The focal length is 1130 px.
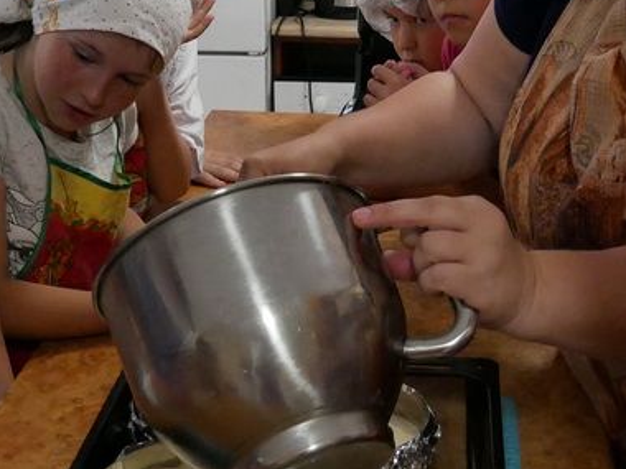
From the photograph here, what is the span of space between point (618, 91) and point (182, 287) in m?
0.53

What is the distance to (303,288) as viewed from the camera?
2.42 ft

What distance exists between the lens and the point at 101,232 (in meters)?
1.49

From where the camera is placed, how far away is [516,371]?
1182mm

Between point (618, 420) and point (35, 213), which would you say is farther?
point (35, 213)

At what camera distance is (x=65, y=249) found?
1447mm

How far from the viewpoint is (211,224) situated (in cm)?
73

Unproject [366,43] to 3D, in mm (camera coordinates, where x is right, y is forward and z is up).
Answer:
(128, 2701, 460)

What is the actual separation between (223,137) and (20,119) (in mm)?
717

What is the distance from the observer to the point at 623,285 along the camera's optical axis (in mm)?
980

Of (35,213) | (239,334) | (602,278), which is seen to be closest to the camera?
(239,334)

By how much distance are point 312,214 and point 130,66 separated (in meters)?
0.67

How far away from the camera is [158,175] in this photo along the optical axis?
67.3 inches

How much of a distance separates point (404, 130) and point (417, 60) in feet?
1.86

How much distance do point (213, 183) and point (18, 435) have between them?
2.89ft

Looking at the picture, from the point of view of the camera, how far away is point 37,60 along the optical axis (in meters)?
1.38

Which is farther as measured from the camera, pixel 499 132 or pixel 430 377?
pixel 499 132

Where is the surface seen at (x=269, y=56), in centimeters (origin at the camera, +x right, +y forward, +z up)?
(-14, 361, 57)

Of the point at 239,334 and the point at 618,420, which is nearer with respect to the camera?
the point at 239,334

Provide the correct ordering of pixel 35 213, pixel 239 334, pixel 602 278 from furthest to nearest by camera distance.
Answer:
pixel 35 213, pixel 602 278, pixel 239 334

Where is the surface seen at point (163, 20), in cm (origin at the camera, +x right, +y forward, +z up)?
(-18, 137, 26)

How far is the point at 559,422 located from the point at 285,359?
442 mm

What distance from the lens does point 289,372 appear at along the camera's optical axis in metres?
0.73
